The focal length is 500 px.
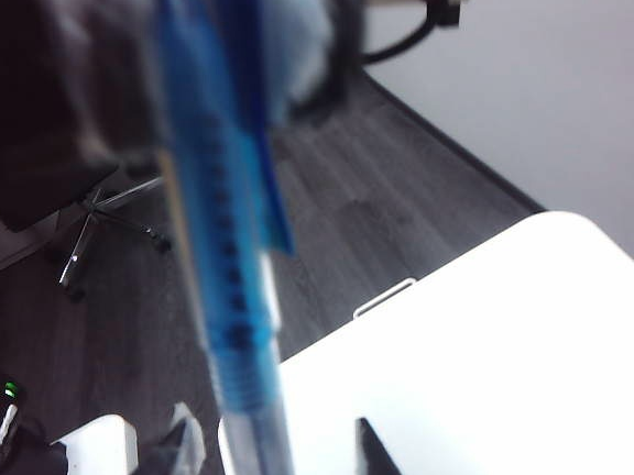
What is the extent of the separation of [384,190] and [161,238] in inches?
37.21

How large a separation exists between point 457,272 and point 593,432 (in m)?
0.217

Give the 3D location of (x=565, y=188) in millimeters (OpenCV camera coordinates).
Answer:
(614, -121, 1235)

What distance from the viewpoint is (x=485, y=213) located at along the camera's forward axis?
59.62 inches

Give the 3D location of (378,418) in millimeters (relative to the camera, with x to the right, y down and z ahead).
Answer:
(59, 176, 489)

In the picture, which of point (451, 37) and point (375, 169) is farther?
point (375, 169)

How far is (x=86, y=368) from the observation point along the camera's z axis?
168.8 cm

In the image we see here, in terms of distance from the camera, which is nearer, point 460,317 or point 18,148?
point 18,148

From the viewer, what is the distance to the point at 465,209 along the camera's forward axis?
156.3 centimetres

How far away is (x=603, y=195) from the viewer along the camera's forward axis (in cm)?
111.1

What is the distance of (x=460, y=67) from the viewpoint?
4.588 feet

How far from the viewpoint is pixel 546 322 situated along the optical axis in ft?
1.614

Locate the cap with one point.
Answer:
(240, 113)

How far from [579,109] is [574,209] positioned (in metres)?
0.296

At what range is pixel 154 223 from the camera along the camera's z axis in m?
2.188

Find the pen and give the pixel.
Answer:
(236, 333)

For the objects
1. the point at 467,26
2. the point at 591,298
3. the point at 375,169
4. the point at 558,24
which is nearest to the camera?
the point at 591,298

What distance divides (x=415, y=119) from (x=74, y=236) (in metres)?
1.642

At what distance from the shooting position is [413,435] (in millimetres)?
464
